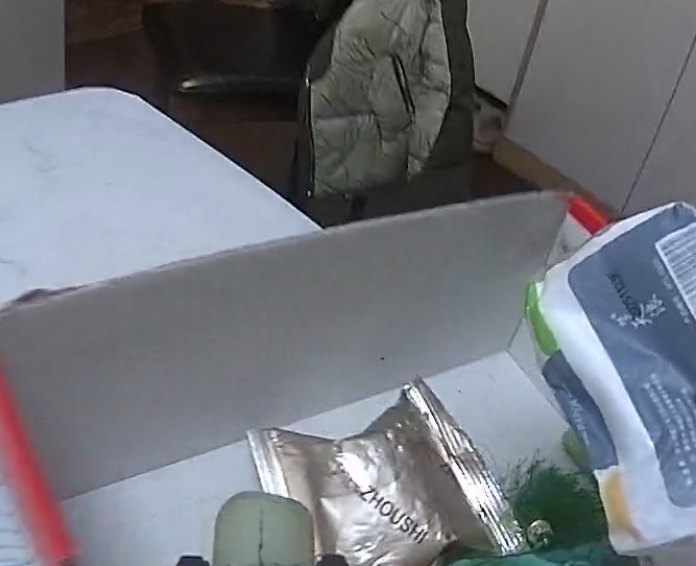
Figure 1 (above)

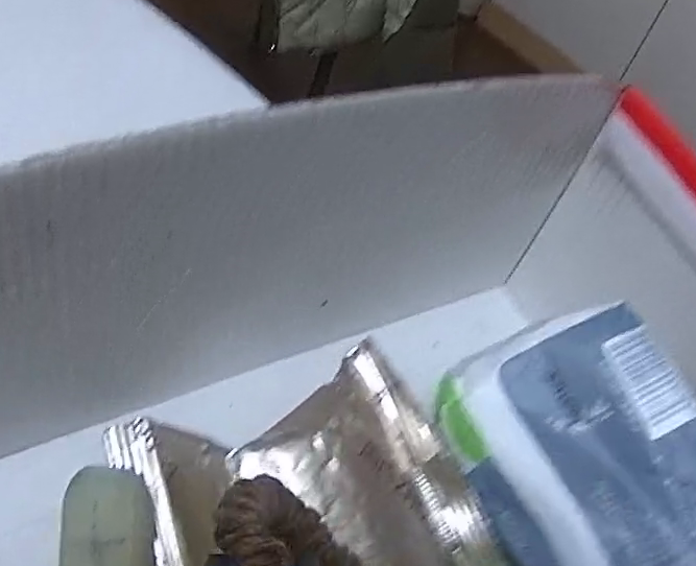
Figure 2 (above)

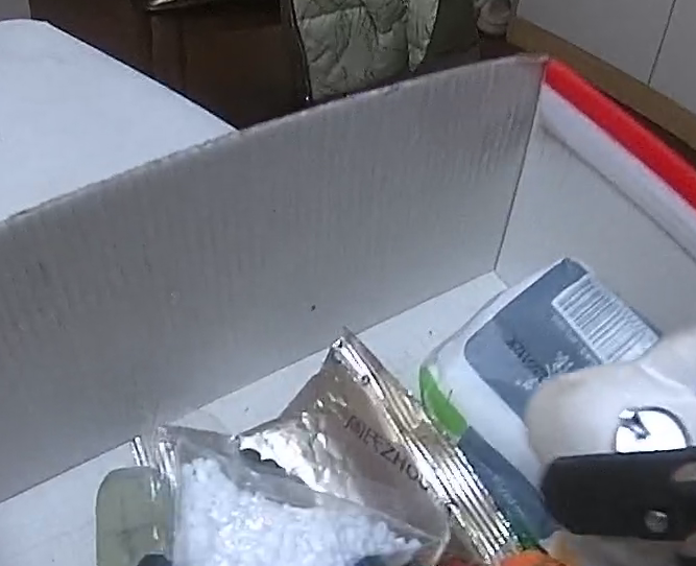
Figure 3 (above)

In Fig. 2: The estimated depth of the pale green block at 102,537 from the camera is 18.5 centimeters.
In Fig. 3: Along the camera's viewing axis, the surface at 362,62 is 129.0 centimeters out.
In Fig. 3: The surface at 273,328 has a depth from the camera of 27.5 centimeters.
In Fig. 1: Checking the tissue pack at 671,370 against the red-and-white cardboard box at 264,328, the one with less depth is the tissue pack.
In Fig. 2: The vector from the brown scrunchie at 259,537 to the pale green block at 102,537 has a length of 5.3 centimeters.
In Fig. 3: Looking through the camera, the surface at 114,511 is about 22.1 centimeters away.
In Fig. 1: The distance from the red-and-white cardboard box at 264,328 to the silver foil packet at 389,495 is 8.4 centimeters.
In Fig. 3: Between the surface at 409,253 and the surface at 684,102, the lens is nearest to the surface at 409,253.
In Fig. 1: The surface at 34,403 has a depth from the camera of 26.3 centimeters.
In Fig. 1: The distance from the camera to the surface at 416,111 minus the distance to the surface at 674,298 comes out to 111.5 centimeters.
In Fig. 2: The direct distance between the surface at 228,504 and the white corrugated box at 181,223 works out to 6.7 centimeters.
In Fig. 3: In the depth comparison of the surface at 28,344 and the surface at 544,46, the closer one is the surface at 28,344.
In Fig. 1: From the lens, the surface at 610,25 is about 177.2 centimeters away.
